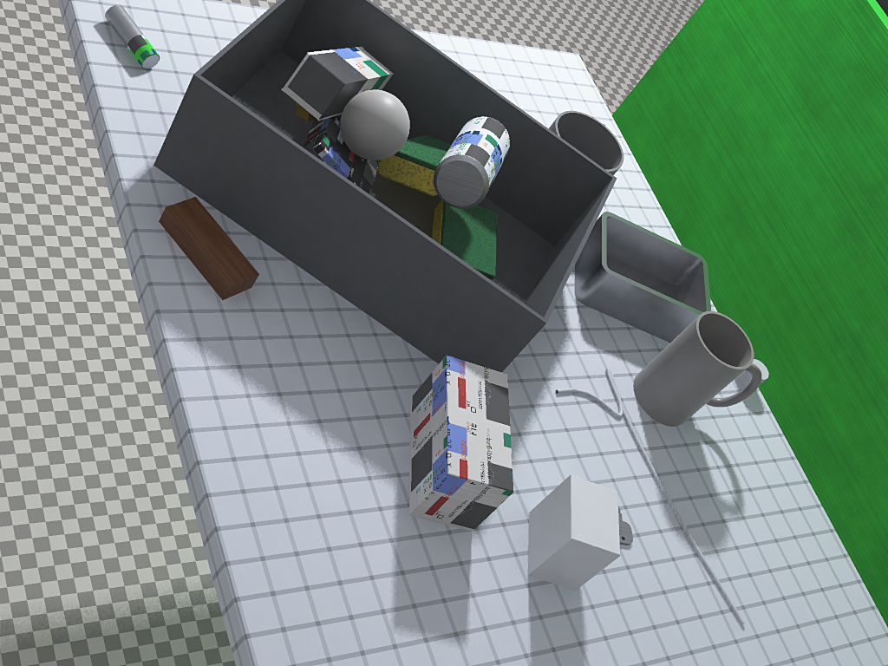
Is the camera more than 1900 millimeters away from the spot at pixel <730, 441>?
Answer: No
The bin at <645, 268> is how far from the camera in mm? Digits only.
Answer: 1379
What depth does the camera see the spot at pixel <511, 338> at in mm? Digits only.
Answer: 1092
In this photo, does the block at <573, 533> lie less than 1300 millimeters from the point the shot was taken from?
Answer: Yes
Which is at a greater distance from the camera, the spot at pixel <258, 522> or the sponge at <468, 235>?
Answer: sponge at <468, 235>
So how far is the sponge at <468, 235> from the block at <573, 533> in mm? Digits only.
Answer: 360
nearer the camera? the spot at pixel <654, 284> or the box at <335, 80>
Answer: box at <335, 80>
